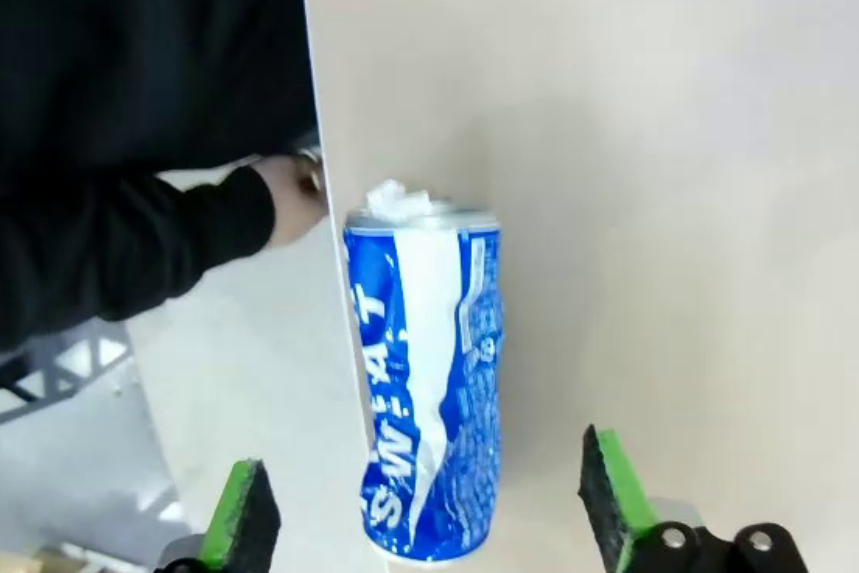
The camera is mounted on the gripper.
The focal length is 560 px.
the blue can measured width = 4.4cm
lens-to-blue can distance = 16.9cm
